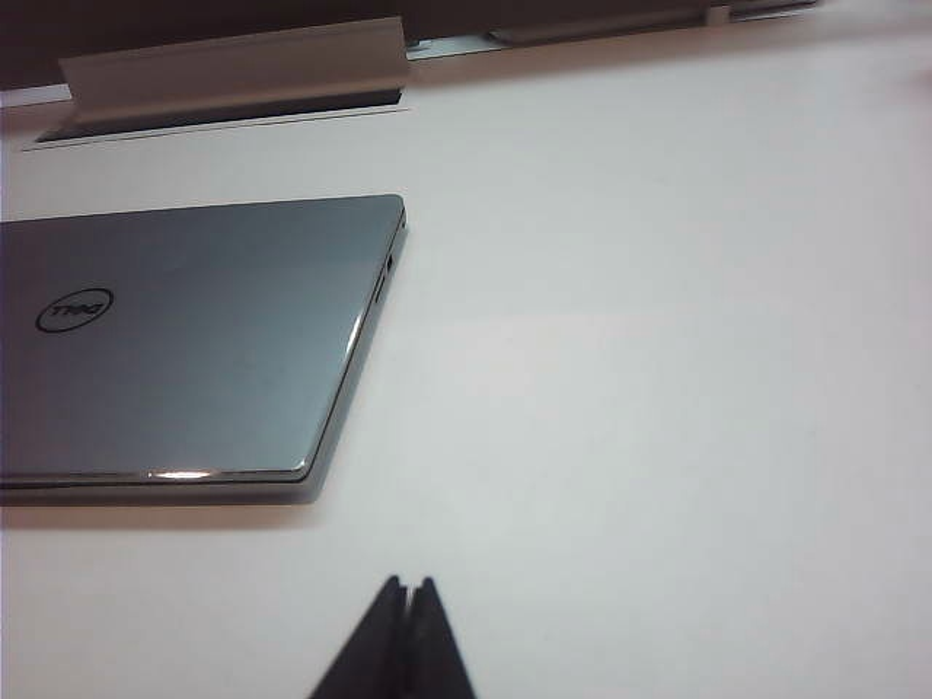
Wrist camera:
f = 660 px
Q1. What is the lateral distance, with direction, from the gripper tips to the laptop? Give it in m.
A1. Left 0.135 metres.

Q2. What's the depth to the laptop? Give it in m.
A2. 0.320 metres.

